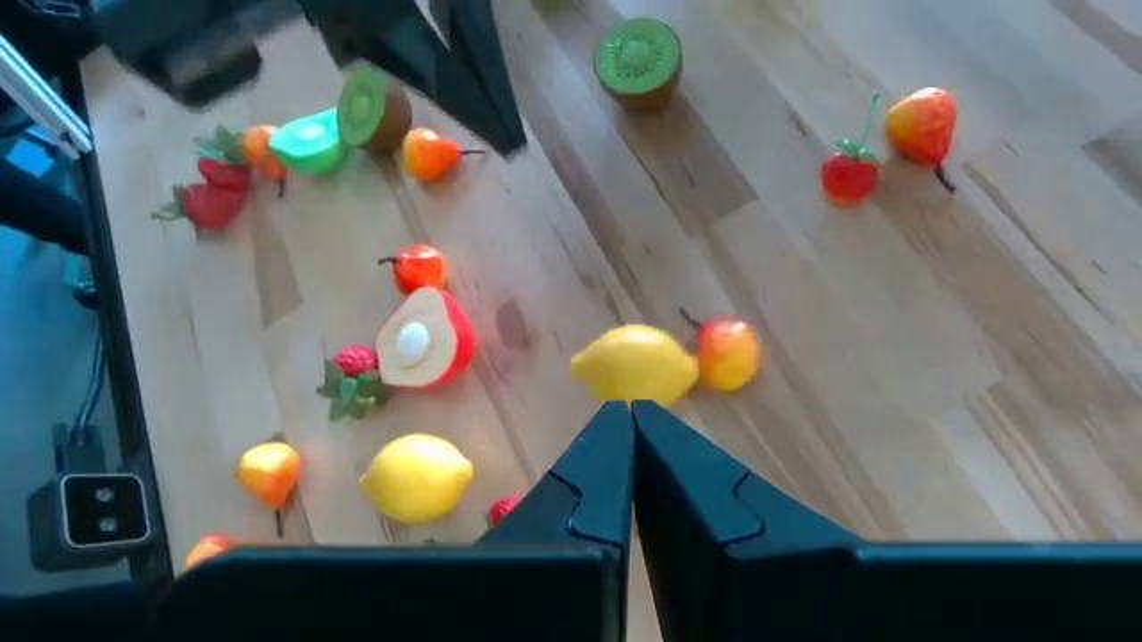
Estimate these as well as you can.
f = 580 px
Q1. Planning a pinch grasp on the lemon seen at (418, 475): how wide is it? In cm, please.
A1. I'd put it at 4.6 centimeters.

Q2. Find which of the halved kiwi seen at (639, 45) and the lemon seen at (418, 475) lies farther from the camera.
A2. I think the halved kiwi.

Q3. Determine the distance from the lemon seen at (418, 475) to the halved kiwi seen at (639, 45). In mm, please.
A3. About 256 millimeters, straight-line.

